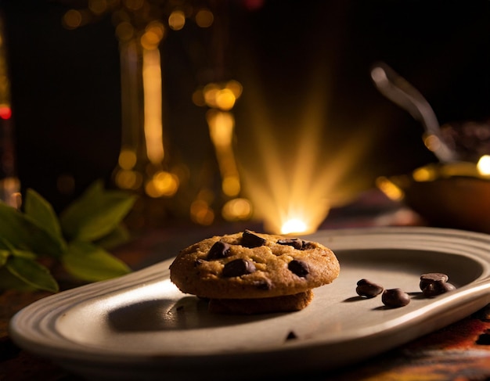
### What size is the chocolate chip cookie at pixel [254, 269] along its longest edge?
Around 64 millimeters

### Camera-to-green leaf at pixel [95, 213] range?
Around 436 millimeters

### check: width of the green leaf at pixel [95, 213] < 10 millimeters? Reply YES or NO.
NO

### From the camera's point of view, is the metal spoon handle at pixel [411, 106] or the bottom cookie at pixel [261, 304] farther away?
The metal spoon handle

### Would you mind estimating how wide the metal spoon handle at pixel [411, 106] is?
Around 16 millimeters

